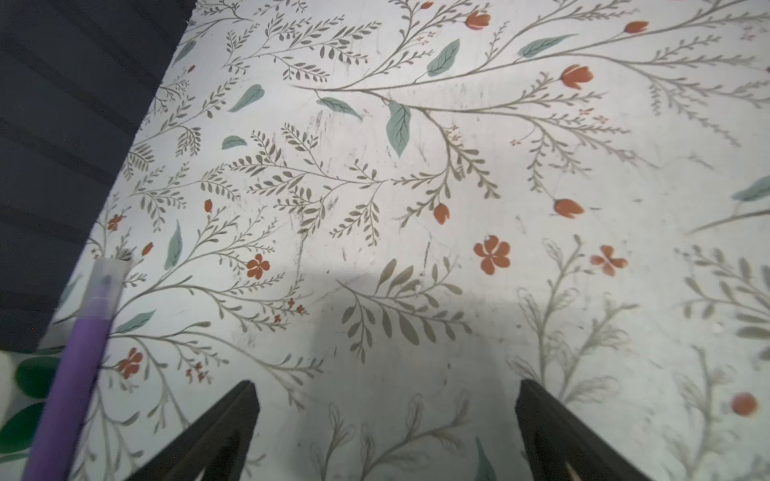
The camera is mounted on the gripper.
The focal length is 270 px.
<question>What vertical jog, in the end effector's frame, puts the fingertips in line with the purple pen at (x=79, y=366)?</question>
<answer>Down 1.8 inches.</answer>
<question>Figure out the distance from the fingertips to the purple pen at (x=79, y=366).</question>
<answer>About 7.5 inches.</answer>
